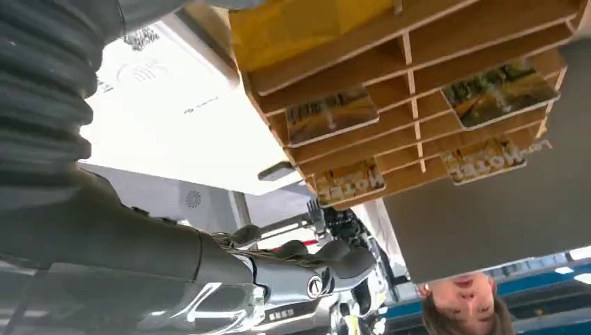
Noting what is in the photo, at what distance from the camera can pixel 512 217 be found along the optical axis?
1.115 ft

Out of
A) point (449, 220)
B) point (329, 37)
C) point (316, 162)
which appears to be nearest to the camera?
point (329, 37)

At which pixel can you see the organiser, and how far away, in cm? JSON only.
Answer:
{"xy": [412, 49], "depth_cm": 18.7}

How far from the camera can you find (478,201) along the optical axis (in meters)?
0.362

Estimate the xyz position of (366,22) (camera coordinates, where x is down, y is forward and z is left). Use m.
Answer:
(-0.085, 0.173, -0.040)

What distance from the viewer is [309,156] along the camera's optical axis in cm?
24.5

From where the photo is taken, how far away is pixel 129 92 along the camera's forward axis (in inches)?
8.57

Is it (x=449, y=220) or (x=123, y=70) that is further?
(x=449, y=220)

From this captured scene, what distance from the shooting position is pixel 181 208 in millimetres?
1593

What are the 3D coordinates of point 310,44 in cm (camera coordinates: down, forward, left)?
(-7.6, 18.2, -0.9)

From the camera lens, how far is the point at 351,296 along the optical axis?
197.2 cm

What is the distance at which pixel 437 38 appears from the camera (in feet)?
0.608

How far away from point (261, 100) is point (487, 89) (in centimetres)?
14.4

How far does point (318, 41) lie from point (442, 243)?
0.953 ft

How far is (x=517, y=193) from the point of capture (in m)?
0.349

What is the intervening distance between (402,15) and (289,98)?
81mm

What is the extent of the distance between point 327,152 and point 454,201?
0.222 m

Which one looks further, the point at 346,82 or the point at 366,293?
the point at 366,293
